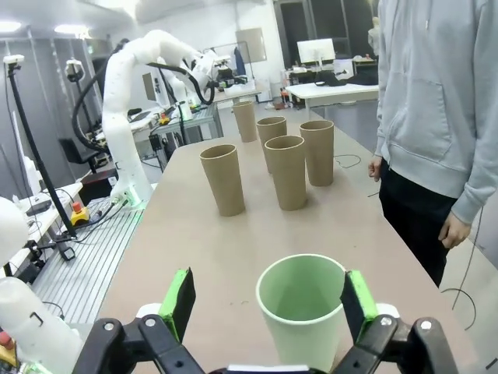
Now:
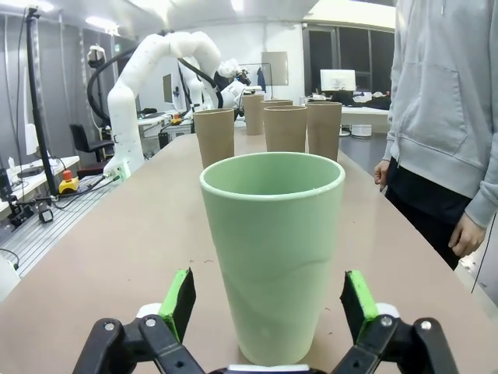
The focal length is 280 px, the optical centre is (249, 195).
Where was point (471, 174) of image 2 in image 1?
[456, 178]
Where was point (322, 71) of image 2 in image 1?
[299, 43]
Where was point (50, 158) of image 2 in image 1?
[56, 191]
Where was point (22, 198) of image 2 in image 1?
[40, 241]
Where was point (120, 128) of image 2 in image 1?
[121, 156]
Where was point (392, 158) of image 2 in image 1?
[383, 158]
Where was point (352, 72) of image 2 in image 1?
[330, 40]
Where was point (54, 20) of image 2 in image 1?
[24, 37]
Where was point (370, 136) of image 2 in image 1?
[356, 103]
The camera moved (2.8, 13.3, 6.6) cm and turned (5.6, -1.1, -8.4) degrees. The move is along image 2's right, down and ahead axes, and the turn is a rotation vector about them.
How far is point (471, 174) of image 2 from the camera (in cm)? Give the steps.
Match in image 1: (456, 178)
Lens distortion: too large to triangulate
Depth by eye ~ 47.9 cm
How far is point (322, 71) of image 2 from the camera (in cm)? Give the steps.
Match in image 1: (299, 43)
Lens distortion: too large to triangulate
Depth by eye ~ 481.9 cm
